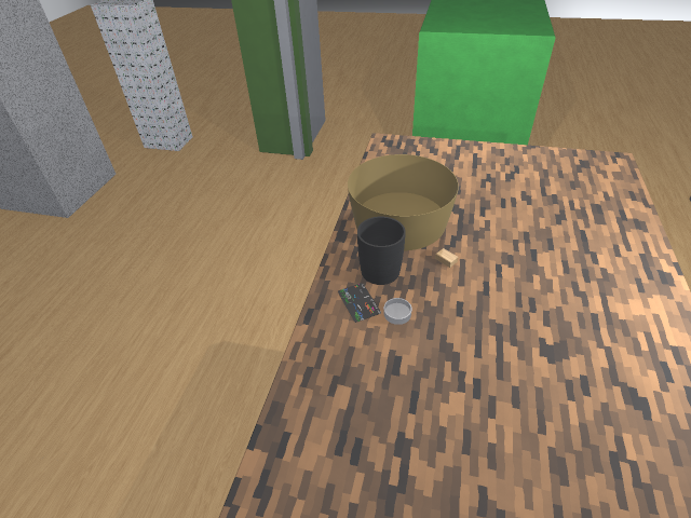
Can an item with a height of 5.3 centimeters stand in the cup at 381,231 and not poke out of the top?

yes

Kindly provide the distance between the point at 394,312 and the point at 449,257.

17.9 centimeters

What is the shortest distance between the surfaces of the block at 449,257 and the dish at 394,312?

13.9 centimeters

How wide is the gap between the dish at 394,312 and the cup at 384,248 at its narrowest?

5.0 centimeters

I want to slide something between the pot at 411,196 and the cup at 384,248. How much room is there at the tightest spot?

0.9 centimeters

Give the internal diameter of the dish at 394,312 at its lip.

4.7 centimeters

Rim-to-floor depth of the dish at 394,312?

1.2 centimeters

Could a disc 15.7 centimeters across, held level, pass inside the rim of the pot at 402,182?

yes

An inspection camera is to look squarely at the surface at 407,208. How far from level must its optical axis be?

90°

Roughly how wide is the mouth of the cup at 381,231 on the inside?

8.3 centimeters

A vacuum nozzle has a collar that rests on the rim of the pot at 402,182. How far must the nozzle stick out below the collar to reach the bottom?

9.6 centimeters

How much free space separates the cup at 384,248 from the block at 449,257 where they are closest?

7.7 centimeters

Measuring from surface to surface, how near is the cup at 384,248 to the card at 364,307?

1.1 centimeters

